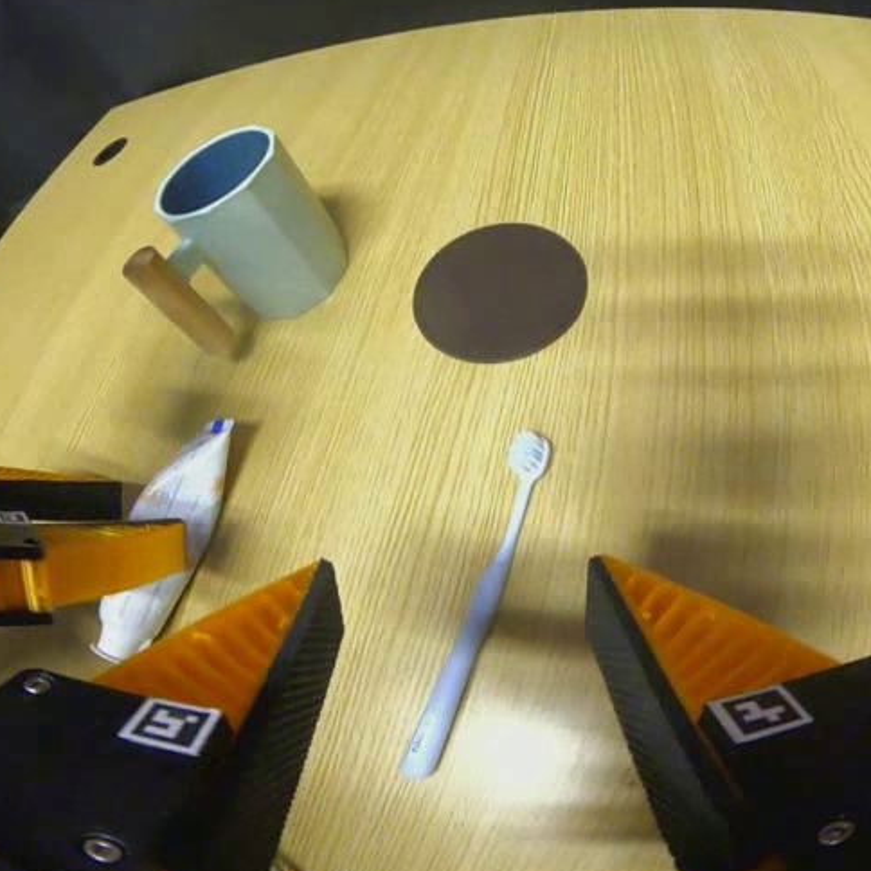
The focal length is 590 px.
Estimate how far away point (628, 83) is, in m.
0.337
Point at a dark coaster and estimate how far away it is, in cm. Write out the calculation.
Pixel: (501, 283)
Edges: (414, 293), (585, 293)
Size in pixels = 585 - 414 = 171 px
True size ~ 8.3 cm
Depth = focal length * true size / size in pixels = 590 * 8.3 / 171 = 28.6 cm
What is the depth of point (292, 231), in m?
0.272
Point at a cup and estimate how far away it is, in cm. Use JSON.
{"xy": [236, 202], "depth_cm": 24.0}
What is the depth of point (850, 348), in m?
0.208
